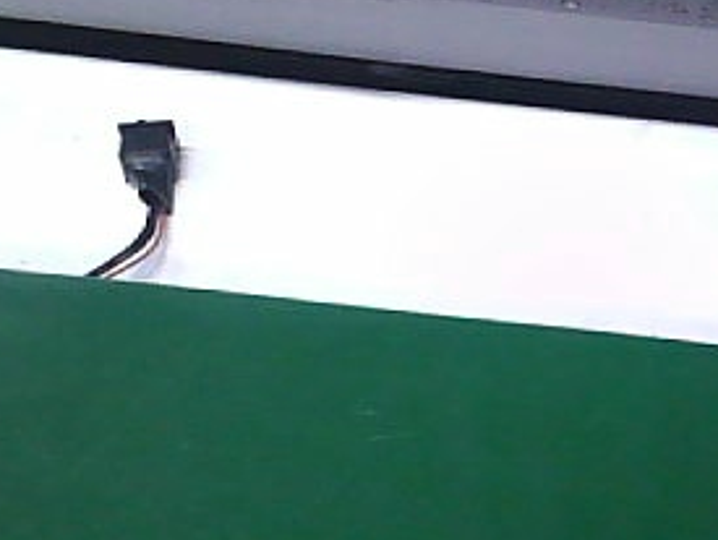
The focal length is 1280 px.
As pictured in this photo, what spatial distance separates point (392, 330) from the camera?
0.366 meters

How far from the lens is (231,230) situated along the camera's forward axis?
19.55 inches

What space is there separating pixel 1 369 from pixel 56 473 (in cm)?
4.0

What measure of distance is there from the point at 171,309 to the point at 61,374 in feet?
0.114

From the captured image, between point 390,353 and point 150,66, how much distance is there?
251 millimetres

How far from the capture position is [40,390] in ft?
1.187

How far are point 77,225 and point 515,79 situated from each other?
0.603 feet

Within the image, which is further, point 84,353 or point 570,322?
point 570,322

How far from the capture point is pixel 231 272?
18.99 inches

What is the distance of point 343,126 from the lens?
1.749 ft

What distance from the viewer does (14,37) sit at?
0.581 m

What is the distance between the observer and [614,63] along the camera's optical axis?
0.517 metres

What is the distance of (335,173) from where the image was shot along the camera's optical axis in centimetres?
51.4

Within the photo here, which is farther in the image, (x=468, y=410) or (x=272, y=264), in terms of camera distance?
(x=272, y=264)

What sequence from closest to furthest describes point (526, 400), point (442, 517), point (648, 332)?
point (442, 517), point (526, 400), point (648, 332)

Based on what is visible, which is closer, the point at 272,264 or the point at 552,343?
the point at 552,343

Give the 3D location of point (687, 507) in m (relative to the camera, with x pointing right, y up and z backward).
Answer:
(0.084, -0.061, -0.320)

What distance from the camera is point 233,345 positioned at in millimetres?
366

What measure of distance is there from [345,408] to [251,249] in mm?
152

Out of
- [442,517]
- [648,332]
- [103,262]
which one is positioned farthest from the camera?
[103,262]

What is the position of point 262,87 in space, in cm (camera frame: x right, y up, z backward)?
(-3.9, 7.6, -55.2)

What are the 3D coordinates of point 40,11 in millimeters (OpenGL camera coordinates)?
(-131, 107, -569)

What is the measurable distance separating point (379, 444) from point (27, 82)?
0.290 meters
